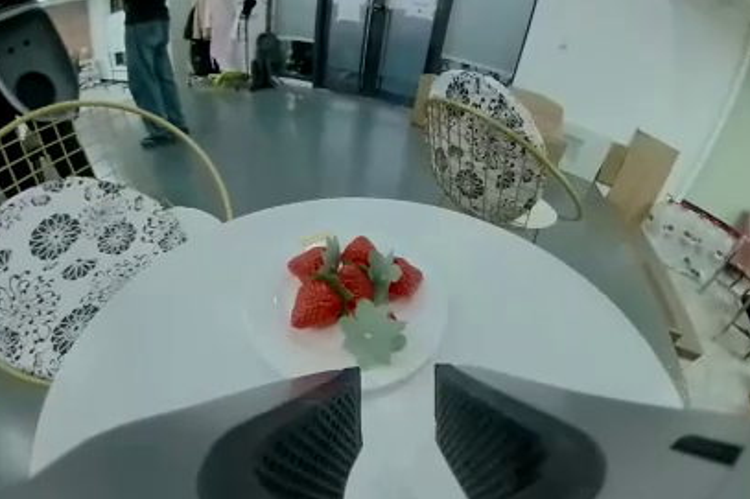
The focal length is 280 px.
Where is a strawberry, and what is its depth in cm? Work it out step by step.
Location: (317, 302)
Endpoints: (293, 304), (341, 304)
Size in the image = 341 - 293 = 48 px
Real size ~ 3.2 cm
Depth = focal length * real size / size in the image = 280 * 3.2 / 48 = 18.7 cm
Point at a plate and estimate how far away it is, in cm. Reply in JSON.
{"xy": [292, 352], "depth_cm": 15.8}
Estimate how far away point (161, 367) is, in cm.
13.1
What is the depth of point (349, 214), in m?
0.281
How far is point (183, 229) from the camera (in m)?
0.461
